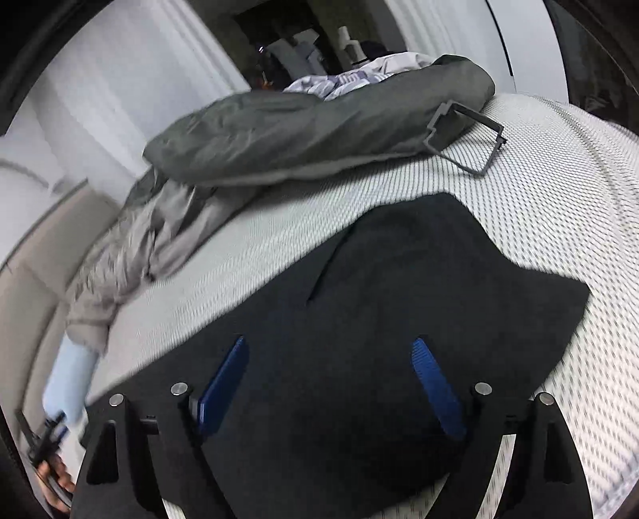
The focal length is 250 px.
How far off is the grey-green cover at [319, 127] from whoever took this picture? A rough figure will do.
0.37m.
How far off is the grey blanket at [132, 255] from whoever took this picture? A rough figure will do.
0.59m.
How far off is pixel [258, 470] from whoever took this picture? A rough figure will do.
0.17m.
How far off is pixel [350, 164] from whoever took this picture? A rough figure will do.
0.42m.
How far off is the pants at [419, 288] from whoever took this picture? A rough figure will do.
0.21m.
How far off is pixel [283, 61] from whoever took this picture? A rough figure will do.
2.00m.
